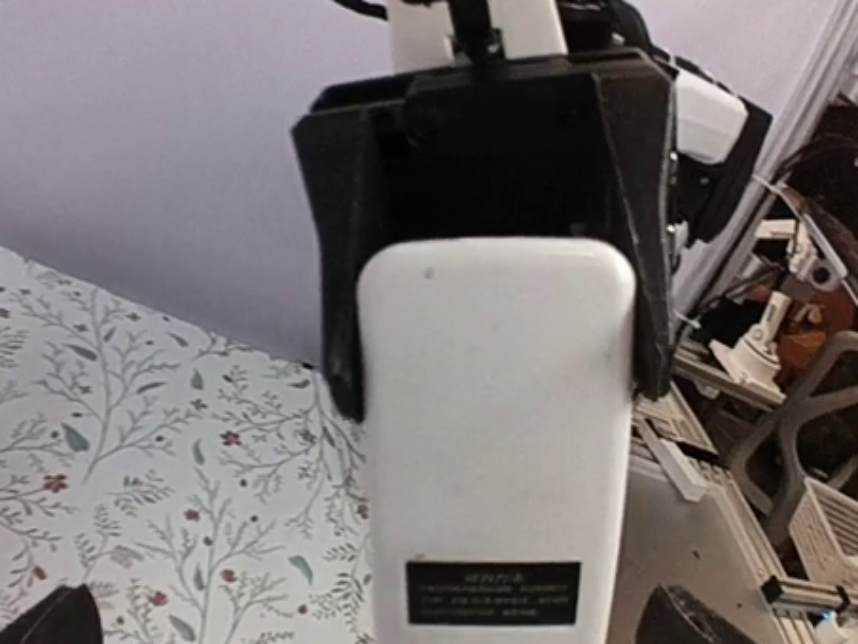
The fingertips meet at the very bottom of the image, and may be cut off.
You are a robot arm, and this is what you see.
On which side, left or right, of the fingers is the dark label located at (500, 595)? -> Right.
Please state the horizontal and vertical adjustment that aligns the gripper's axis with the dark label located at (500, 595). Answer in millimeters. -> Right 28 millimetres, down 24 millimetres.
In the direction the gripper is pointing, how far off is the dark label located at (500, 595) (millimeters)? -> 27 millimetres.
